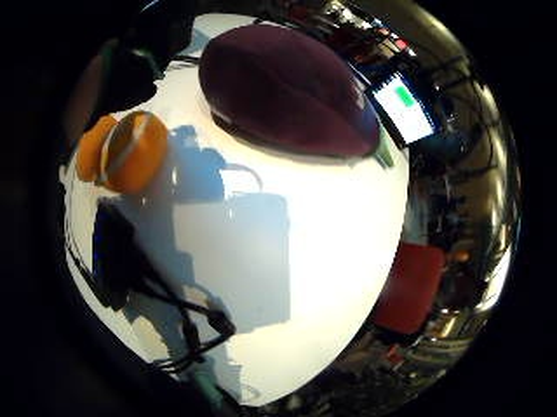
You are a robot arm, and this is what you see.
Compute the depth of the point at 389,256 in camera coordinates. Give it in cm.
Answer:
Around 14.6 centimetres.
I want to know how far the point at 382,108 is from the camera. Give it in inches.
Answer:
Around 6.0 inches.
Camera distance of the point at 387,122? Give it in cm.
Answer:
Around 16.5 centimetres.
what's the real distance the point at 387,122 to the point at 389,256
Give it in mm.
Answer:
Around 219 millimetres.
